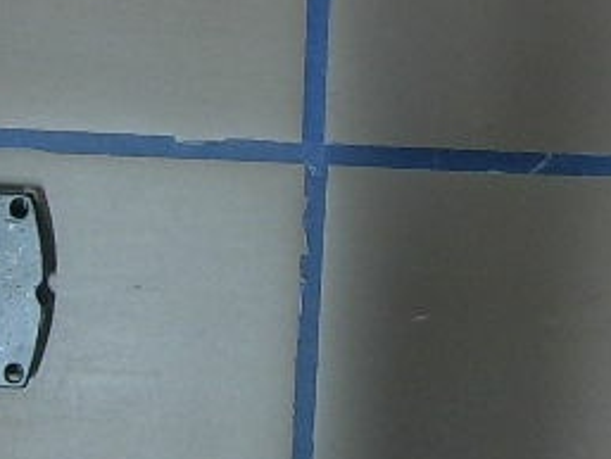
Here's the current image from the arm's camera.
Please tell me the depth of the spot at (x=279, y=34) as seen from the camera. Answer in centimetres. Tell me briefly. The depth is 48.8 centimeters.
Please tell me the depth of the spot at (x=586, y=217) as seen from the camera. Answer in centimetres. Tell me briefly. The depth is 50.0 centimeters.
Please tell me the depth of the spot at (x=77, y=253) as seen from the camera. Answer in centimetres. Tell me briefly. The depth is 50.7 centimeters.
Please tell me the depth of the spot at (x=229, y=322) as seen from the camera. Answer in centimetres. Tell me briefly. The depth is 51.2 centimeters.
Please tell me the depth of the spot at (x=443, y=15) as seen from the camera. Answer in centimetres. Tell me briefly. The depth is 48.5 centimeters.
